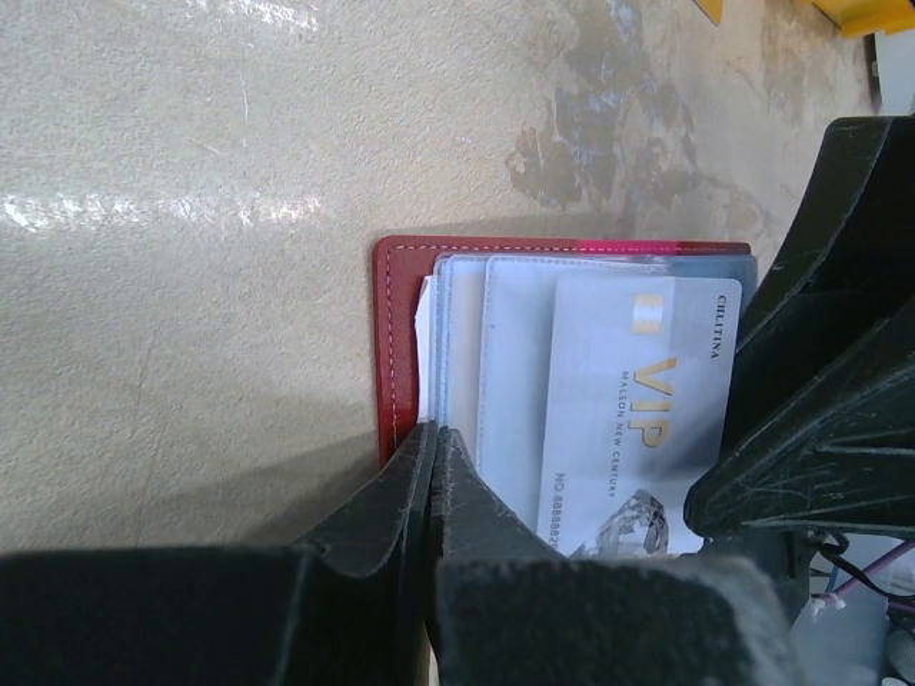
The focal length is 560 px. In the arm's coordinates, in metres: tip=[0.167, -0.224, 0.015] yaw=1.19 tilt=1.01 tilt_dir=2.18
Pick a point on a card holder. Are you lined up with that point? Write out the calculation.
Card holder: pixel (386, 343)
Where the gripper would land if lowered straight down: (422, 436)
Error right in the picture ~ -0.013 m
Error up in the picture ~ 0.025 m
Picture right, in the arm's axes = (cos(yaw), sin(yaw)) = (cos(1.19), sin(1.19)) = (0.372, 0.928)
Picture up, in the arm's axes = (-sin(yaw), cos(yaw)) = (-0.928, 0.372)
Move = error right * picture right + error up * picture up = -0.013 * (0.372, 0.928) + 0.025 * (-0.928, 0.372) = (-0.028, -0.003) m
Target = tip + move = (0.167, -0.224) + (-0.028, -0.003) = (0.139, -0.227) m
Length of the move = sqrt((-0.028)**2 + (-0.003)**2) = 0.028 m
Lined up (within 0.02 m)? 0.028 >= 0.02, so no
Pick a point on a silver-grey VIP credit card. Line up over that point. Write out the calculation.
Silver-grey VIP credit card: pixel (629, 400)
Where the gripper would land if lowered straight down: (422, 436)
Error right in the picture ~ 0.045 m
Error up in the picture ~ 0.009 m
Picture right, in the arm's axes = (cos(yaw), sin(yaw)) = (cos(1.19), sin(1.19)) = (0.372, 0.928)
Picture up, in the arm's axes = (-sin(yaw), cos(yaw)) = (-0.928, 0.372)
Move = error right * picture right + error up * picture up = 0.045 * (0.372, 0.928) + 0.009 * (-0.928, 0.372) = (0.008, 0.045) m
Target = tip + move = (0.167, -0.224) + (0.008, 0.045) = (0.175, -0.179) m
Length of the move = sqrt(0.008**2 + 0.045**2) = 0.046 m
Lined up already (within 0.02 m)? 0.046 >= 0.02, so no
